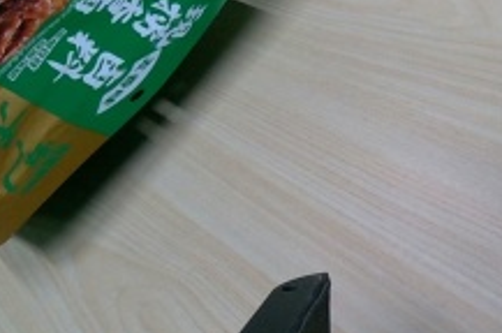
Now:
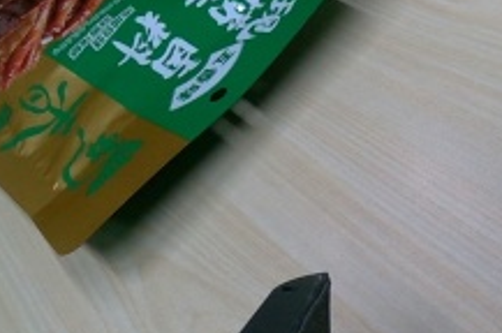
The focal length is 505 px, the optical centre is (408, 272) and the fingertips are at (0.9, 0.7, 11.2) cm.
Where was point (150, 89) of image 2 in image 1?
[81, 99]
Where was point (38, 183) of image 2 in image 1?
out of view
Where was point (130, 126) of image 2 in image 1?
[63, 132]
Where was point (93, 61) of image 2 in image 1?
[31, 80]
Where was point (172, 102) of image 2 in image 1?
[99, 108]
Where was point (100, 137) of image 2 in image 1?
[37, 146]
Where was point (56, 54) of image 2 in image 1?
out of view
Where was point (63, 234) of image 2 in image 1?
out of view
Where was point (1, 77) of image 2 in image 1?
out of view
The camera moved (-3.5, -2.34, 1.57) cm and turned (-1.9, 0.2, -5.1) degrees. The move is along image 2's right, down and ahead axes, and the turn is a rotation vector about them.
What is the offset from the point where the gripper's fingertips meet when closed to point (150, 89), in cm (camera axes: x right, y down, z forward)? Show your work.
Same point in image 1: (81, 99)
Lens distortion: small
Corrected for the turn = (81, 99) rotated by (1.9, -0.2, 5.1) degrees = (92, 51)
Disparity in x = 92 - 150 = -58 px
Pixels from centre = 92 - 408 = -316 px
Depth = (focal length * move right - pixels from centre * move ahead) / disparity = (505 * (-3.5) - (-316) * 1.57) / (-58) = (-1767.5 - (-496.12)) / (-58) = -1271.38 / (-58) = 21.9 cm
Right of the camera = (x - centre x) * depth / focal length = (150 - 408) * 21.9 / 505 = -11.2 cm
Down from the camera = (y - centre y) * depth / focal length = (89 - 272) * 21.9 / 505 = -7.9 cm
Offset = (right, down, depth) - fingertips = (-11.2, -7.9, 21.9) - (0.9, 0.7, 11.2) = (-12.1, -8.6, 10.7) cm
Between the fingers? no
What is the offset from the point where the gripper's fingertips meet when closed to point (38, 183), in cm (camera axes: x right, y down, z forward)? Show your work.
Same point in image 1: out of view, so can't triangulate
Depth by eye: about 20.9 cm
Right of the camera: about -15.5 cm
Down from the camera: about -3.7 cm
Offset = (right, down, depth) - fingertips = (-15.5, -3.7, 20.9) - (0.9, 0.7, 11.2) = (-16.4, -4.4, 9.7) cm
Between the fingers? no
